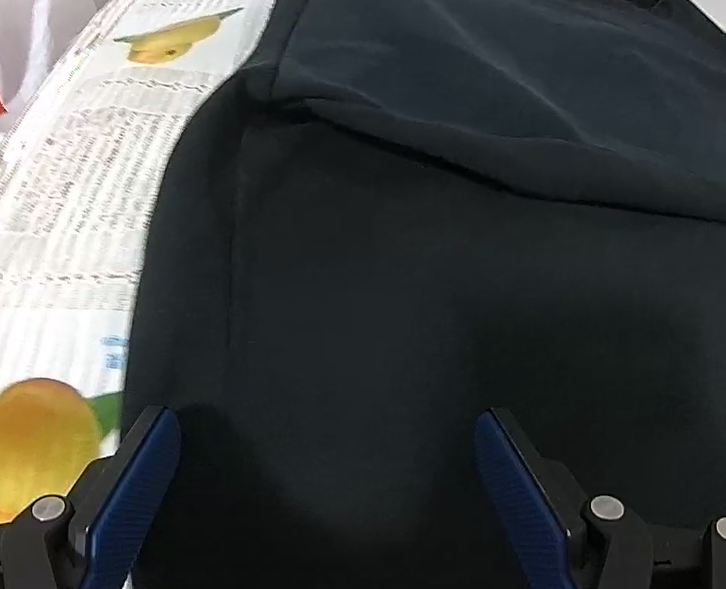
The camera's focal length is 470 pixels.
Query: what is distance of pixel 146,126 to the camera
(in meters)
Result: 0.19
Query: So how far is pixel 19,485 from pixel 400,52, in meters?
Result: 0.22
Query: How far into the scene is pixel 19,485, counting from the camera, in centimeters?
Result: 11
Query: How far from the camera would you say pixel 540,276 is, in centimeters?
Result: 16
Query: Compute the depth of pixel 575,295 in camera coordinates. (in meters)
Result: 0.15
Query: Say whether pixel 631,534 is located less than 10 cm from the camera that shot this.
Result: Yes.
